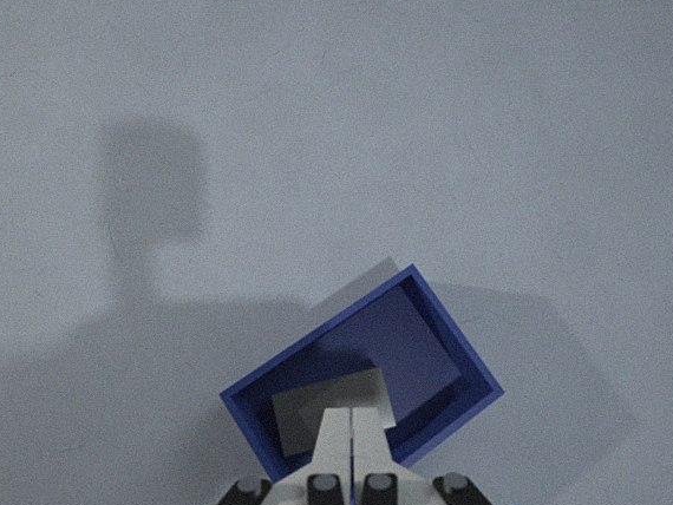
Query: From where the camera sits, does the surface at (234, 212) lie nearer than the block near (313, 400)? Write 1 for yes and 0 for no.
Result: 0
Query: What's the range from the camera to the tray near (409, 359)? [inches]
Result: 10.0
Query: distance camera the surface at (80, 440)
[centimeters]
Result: 23.8
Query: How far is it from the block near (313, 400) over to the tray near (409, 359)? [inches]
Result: 2.4
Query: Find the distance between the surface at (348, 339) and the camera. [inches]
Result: 10.0
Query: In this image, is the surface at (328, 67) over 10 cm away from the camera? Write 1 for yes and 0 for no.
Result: 1
